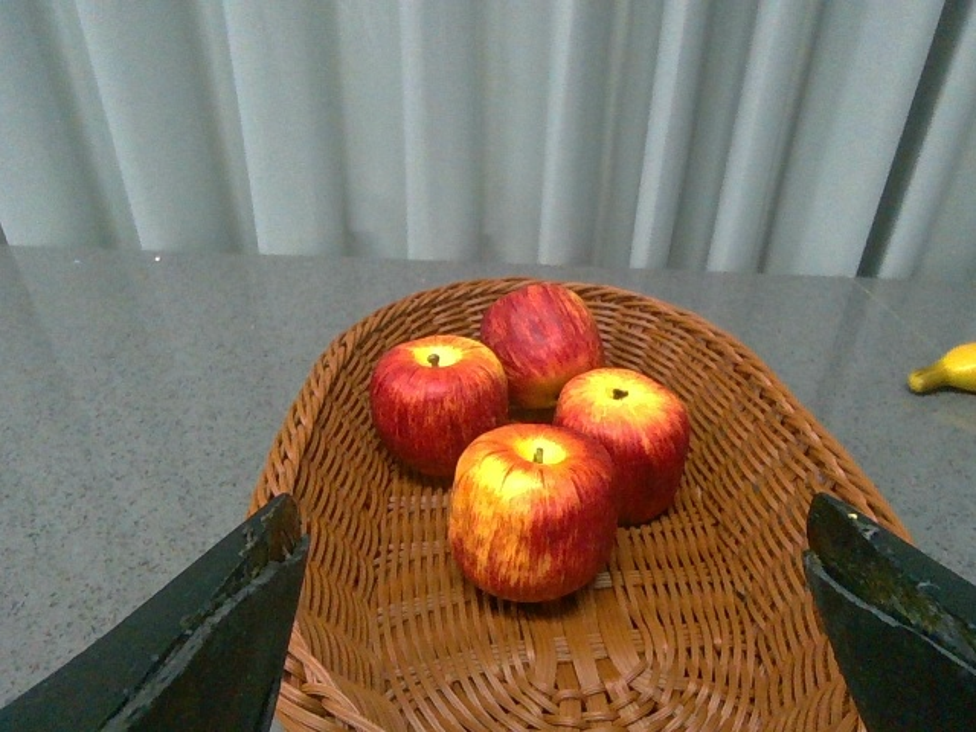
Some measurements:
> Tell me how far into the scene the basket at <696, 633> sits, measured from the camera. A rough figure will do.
0.24 m
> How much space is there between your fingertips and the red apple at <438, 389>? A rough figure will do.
0.19 m
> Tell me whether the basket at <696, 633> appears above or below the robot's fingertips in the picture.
below
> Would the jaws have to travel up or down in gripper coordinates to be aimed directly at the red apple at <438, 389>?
down
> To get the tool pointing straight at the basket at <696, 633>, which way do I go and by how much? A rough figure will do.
right: 0.07 m, down: 0.14 m
